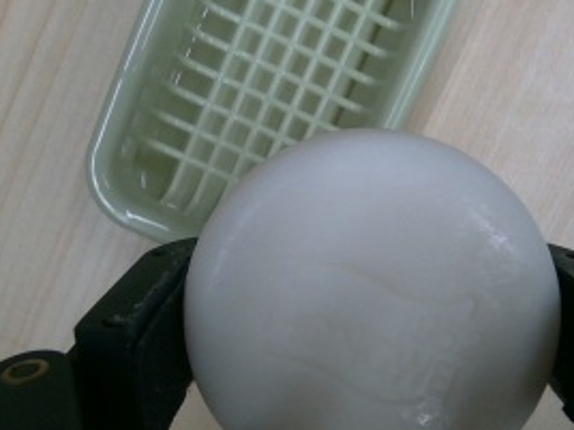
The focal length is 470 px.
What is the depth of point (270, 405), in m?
0.08
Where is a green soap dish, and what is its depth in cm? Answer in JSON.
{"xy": [266, 63], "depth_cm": 15.9}
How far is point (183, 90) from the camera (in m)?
0.16
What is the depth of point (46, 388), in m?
0.06
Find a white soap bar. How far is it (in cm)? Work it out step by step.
Pixel: (371, 311)
Edges: (185, 312), (557, 312)
Span in the image = 557 - 185 = 372 px
Physical span ≈ 6.2 cm
Depth = focal length × physical span / span in the image = 470 × 6.2 / 372 = 7.8 cm
